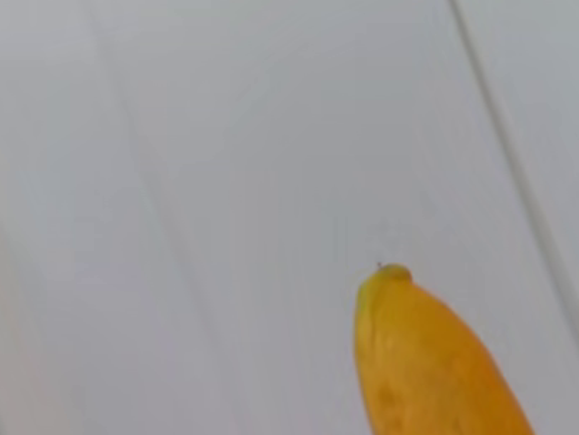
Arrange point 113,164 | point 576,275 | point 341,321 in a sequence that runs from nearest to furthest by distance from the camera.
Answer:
point 576,275, point 341,321, point 113,164

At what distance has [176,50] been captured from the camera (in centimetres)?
68.8

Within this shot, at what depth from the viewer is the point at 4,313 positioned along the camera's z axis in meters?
1.140

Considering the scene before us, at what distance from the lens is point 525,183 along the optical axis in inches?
18.67

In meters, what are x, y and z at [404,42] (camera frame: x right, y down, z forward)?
(0.068, -0.104, 0.514)

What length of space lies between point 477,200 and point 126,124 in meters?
0.382

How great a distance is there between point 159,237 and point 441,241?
1.100 ft

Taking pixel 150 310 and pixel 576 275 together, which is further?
pixel 150 310

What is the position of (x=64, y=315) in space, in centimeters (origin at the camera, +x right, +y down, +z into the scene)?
(-25.5, 11.2, 99.5)

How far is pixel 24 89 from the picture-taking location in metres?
0.910

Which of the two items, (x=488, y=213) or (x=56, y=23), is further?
(x=56, y=23)

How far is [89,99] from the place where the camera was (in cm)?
81.7

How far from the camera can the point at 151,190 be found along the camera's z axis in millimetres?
777

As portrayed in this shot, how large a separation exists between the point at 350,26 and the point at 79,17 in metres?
0.334

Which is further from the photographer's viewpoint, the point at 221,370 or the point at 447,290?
the point at 221,370

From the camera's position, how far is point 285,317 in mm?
674

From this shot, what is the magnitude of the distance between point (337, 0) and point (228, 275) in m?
0.267

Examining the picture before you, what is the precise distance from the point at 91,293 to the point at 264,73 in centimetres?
40.7

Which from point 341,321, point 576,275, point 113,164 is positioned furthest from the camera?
point 113,164

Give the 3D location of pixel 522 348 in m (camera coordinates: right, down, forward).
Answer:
(0.138, 0.078, 0.503)

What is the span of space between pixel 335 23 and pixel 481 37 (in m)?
0.111

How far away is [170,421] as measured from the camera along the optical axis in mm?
863

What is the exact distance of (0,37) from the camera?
914 millimetres
